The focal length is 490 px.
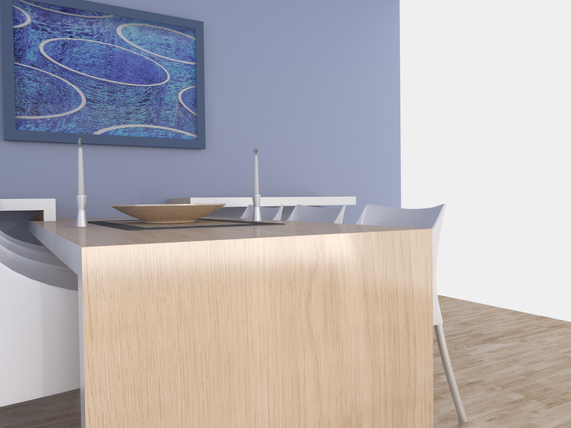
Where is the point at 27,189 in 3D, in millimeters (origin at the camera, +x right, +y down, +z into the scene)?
(-1588, -152, 3039)

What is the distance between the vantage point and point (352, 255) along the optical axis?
1.36 meters

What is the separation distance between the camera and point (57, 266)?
1.66 m

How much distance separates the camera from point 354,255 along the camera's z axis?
1366 millimetres

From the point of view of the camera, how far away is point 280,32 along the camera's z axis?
391cm

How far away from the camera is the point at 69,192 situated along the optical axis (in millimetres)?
3158

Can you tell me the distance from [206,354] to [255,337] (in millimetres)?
128

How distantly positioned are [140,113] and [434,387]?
8.03ft

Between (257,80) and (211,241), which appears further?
(257,80)

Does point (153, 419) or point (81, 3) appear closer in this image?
point (153, 419)

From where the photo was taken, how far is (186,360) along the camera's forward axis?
1.13 meters

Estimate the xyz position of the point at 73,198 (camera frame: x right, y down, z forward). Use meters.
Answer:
(-1.36, -0.10, 3.17)

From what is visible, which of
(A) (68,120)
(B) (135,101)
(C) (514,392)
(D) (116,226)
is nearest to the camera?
(D) (116,226)

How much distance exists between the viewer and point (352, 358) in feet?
4.49

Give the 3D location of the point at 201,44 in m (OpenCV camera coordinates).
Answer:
(-0.60, -1.20, 3.51)

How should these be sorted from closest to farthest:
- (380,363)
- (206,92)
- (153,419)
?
(153,419)
(380,363)
(206,92)

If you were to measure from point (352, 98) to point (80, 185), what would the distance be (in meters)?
2.87

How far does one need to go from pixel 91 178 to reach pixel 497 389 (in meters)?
2.63

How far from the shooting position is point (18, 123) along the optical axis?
9.67 feet

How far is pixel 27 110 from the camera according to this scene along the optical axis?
9.74 feet

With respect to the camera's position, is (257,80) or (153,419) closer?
(153,419)

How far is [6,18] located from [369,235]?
8.85 ft

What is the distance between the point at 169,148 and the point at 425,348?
97.9 inches
